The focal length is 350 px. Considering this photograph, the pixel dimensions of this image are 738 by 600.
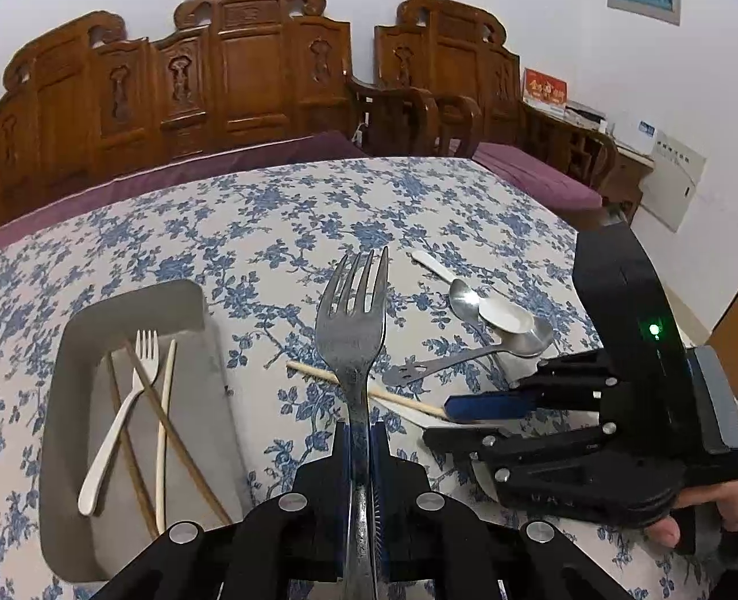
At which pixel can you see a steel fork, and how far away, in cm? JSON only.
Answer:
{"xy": [353, 333], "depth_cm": 13.5}

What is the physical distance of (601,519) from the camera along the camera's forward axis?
99mm

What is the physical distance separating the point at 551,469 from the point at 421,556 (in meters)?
0.092

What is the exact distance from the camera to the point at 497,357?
28.2 centimetres

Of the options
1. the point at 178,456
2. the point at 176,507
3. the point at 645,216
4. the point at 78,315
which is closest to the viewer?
the point at 176,507

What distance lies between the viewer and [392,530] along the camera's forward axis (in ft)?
0.221

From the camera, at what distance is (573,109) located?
55.28 inches

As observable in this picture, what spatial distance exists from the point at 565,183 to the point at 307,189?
0.933m

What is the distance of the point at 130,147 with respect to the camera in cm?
91.3

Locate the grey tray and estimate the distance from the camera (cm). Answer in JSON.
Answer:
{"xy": [73, 356], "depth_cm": 19.9}

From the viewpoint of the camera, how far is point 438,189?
555mm

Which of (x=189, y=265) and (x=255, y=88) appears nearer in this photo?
(x=189, y=265)

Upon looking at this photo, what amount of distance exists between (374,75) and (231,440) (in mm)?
1391

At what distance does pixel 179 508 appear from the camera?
16.2cm

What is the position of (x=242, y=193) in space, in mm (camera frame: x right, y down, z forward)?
(-190, -165, 497)

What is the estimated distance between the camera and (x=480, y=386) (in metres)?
0.258

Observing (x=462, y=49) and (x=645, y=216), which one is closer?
(x=462, y=49)

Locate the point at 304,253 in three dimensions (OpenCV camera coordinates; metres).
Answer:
(-0.070, -0.051, 0.377)

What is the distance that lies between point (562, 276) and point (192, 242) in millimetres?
455
